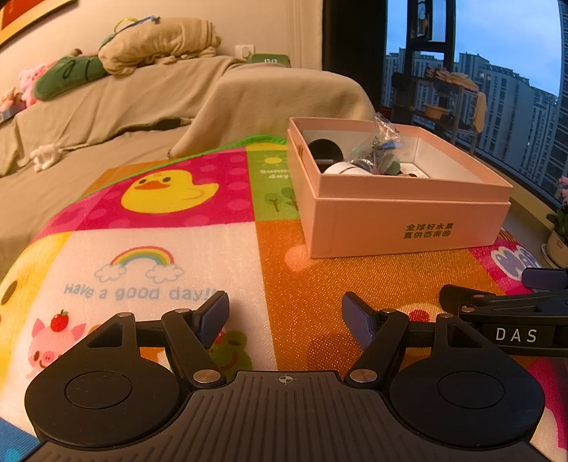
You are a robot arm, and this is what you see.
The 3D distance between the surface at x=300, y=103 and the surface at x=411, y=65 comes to 2976 mm.
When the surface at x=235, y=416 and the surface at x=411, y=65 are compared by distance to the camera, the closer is the surface at x=235, y=416.
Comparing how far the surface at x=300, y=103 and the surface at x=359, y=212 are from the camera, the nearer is the surface at x=359, y=212.
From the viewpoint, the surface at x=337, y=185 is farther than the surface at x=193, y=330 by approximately 72 mm.
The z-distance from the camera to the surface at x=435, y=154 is 305 mm.
